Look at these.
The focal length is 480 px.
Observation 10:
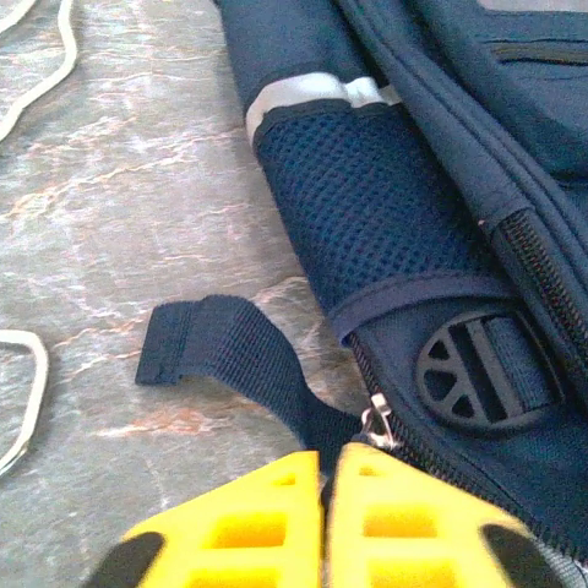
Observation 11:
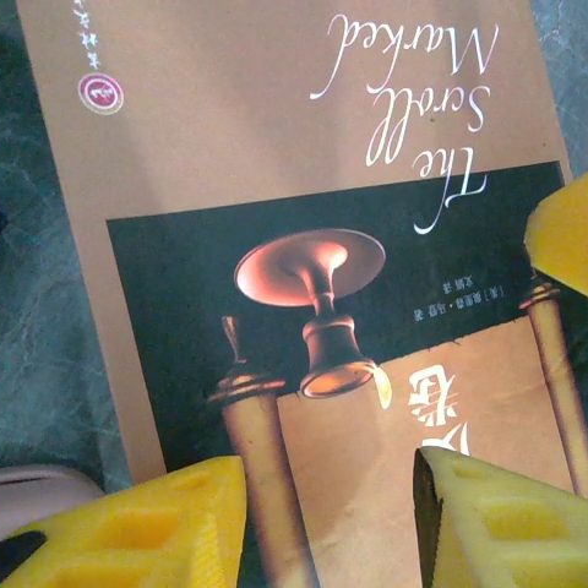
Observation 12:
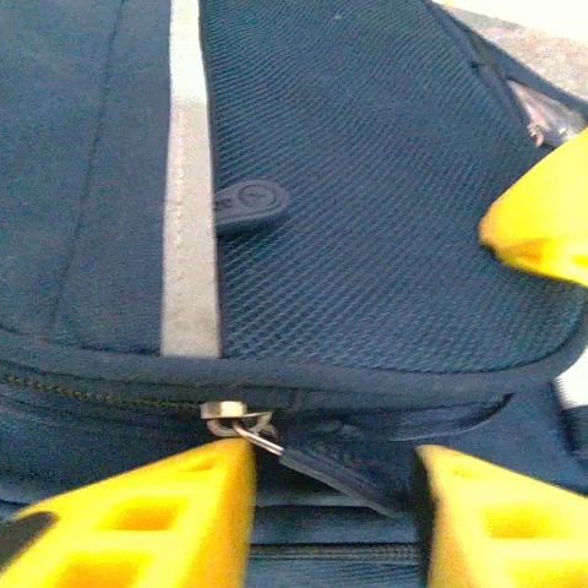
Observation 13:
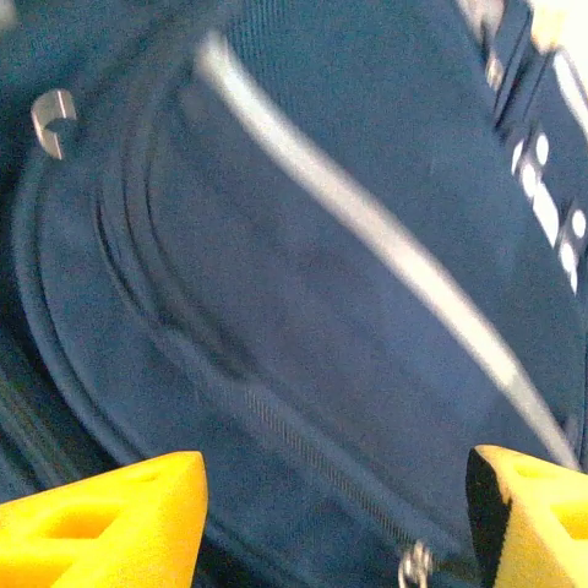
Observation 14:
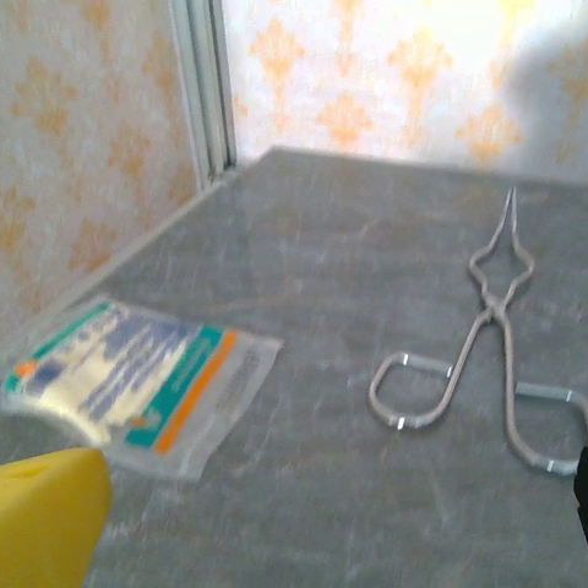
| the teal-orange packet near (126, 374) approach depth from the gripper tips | 13.4 cm |
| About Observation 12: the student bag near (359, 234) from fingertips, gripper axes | 0.6 cm to the right, then 3.5 cm up, then 4.0 cm forward |
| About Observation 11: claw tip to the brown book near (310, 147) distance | 7.2 cm |
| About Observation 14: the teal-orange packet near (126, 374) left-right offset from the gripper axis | 10.7 cm to the left |
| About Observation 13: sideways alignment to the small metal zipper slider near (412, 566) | 2.4 cm to the right |
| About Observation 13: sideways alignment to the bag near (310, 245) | 0.7 cm to the left |
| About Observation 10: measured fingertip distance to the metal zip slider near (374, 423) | 2.9 cm |
